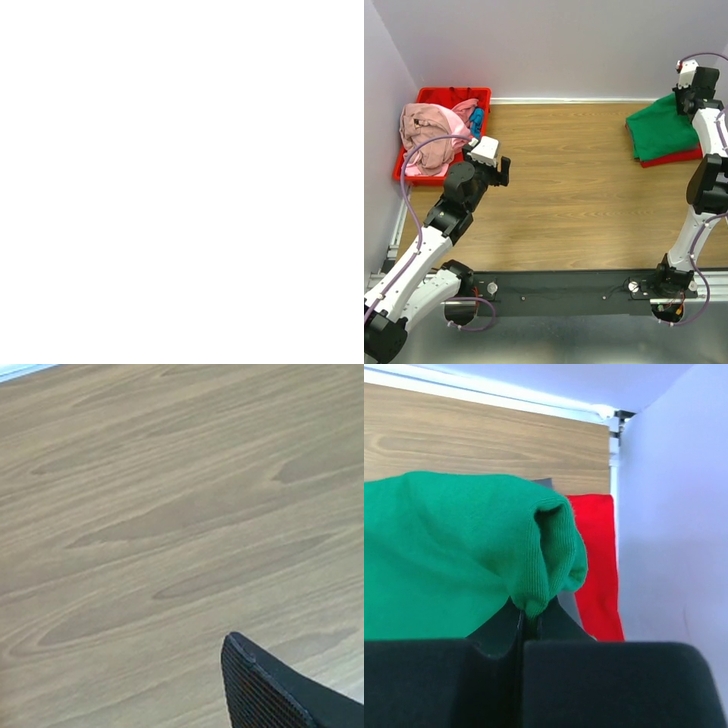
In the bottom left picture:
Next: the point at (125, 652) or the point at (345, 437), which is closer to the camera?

The point at (125, 652).

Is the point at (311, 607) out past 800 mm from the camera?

No.

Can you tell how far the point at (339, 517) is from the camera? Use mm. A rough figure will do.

About 473 mm.

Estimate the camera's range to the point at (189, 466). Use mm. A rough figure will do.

About 504 mm.

